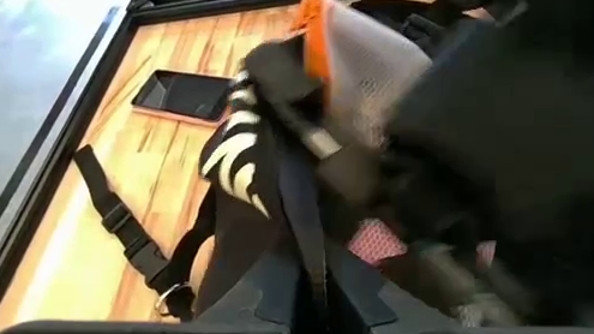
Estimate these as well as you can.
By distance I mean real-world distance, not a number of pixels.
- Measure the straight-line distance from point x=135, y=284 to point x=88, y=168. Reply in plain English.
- 190 millimetres
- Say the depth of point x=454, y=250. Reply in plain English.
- Close to 139 millimetres.
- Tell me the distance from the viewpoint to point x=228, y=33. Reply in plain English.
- 586 millimetres or so.
